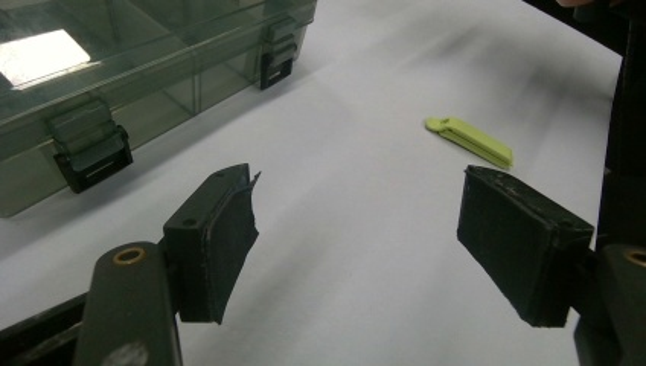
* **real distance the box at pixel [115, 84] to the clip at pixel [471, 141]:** 214 millimetres.
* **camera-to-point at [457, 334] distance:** 156 millimetres.
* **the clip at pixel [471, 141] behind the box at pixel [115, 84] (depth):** 102 millimetres.
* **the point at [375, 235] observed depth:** 176 millimetres.
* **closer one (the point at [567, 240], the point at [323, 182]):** The point at [567, 240].
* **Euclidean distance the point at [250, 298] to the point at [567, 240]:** 115 millimetres.
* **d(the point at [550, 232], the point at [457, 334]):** 107 millimetres.
